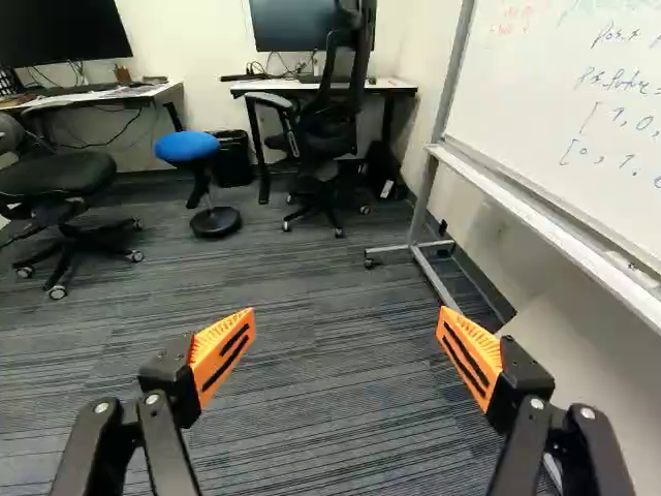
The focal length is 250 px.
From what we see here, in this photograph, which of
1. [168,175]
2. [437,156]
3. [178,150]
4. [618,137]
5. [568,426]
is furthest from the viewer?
[168,175]

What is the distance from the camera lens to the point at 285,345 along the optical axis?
104.6 cm

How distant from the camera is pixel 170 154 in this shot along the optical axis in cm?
120.9

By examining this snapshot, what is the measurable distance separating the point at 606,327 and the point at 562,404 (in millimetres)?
285

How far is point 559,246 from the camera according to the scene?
1.730 feet

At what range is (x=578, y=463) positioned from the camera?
0.088 metres

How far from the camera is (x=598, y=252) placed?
0.492 metres

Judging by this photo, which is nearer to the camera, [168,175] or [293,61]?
[293,61]

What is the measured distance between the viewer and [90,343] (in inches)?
40.63

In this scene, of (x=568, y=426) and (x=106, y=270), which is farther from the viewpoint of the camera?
(x=106, y=270)

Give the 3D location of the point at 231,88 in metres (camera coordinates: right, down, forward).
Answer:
(-0.642, -1.014, 1.454)

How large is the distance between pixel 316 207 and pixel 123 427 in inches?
73.17

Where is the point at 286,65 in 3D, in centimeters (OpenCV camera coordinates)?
(-40.0, -145.7, 184.3)

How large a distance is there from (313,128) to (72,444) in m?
1.428

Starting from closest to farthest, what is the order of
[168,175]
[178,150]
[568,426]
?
[568,426]
[178,150]
[168,175]

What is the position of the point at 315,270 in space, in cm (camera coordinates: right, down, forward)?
(-13.7, 6.7, 139.5)

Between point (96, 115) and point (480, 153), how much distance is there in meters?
2.668

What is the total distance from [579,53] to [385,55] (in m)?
1.886

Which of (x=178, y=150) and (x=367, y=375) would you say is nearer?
(x=367, y=375)

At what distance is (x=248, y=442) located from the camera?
31.01 inches

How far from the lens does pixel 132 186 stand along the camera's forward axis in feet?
6.992

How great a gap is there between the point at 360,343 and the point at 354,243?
0.705 m

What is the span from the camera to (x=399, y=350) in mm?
1033
